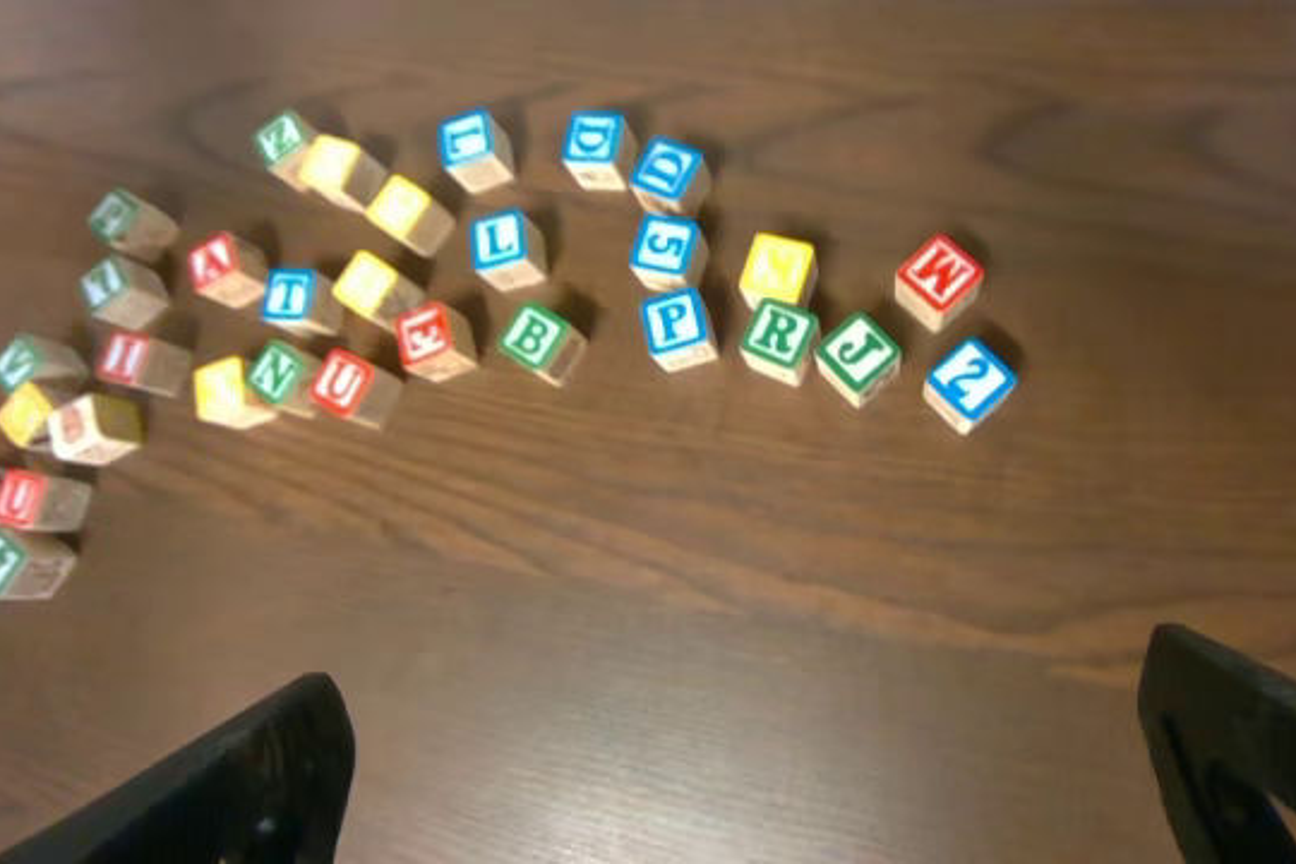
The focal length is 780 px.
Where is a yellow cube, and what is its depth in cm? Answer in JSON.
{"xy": [22, 416], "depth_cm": 46.0}
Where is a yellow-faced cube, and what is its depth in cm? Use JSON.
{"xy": [781, 260], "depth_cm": 38.1}
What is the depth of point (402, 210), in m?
0.434
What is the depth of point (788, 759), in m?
0.363
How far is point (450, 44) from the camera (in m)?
0.489
